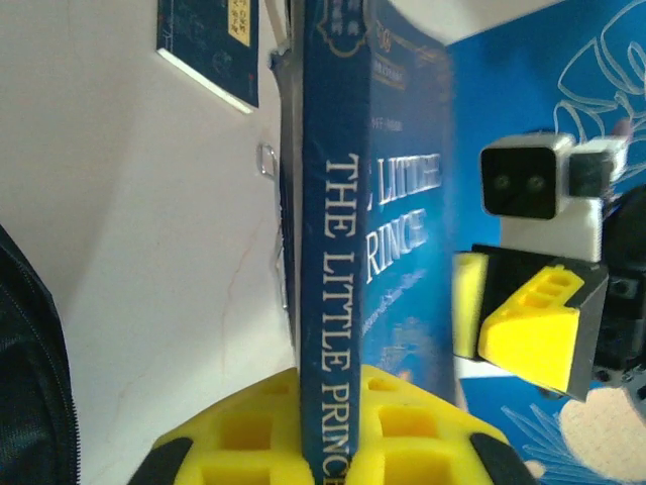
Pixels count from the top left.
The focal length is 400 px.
How far away does the spot at x=552, y=439 sit from the point where this was shot (centimeters)?
=> 61.1
So how far away from us is the spot at x=210, y=291 in this picture (centimeters)?
=> 36.8
How much further from the camera does the spot at x=560, y=445 appear to be than the spot at x=164, y=58 (centimeters)?
=> 23.5
Given 10 centimetres, is the spot at x=0, y=215 nearer the camera than that? True or false?
=> false
How far does the camera sit from the spot at x=611, y=63 (centimeters)?
=> 50.9
Is the spot at x=493, y=410 at less than 100 centimetres from the camera? True or false?
=> true
Estimate the distance that separates the spot at x=560, y=445 and the spot at x=164, y=58. Use centimeters.
=> 74.6
